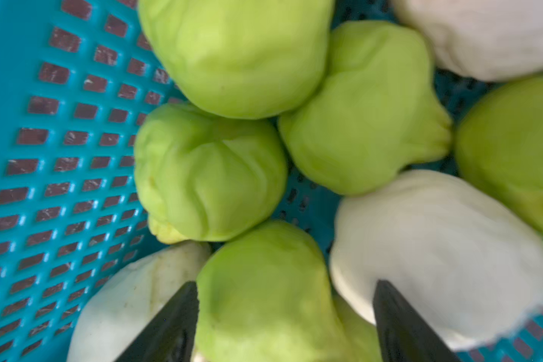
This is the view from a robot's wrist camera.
| side offset from the fingertips to the basket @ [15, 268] (cm) | left: 10.9 |
| forward reach from the fingertips to the basket (cm) | 0.8 |
